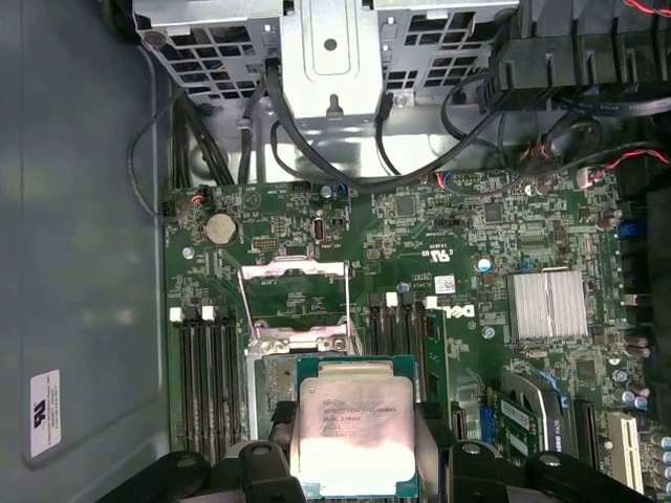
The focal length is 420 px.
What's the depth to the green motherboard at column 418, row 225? Around 27.6 cm.
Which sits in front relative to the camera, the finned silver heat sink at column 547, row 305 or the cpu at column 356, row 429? That's the cpu.
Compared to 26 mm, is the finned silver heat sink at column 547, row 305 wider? yes
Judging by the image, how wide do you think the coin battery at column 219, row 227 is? It measures about 2.2 cm.
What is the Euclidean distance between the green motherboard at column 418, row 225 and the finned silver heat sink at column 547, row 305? Close to 9.5 cm.
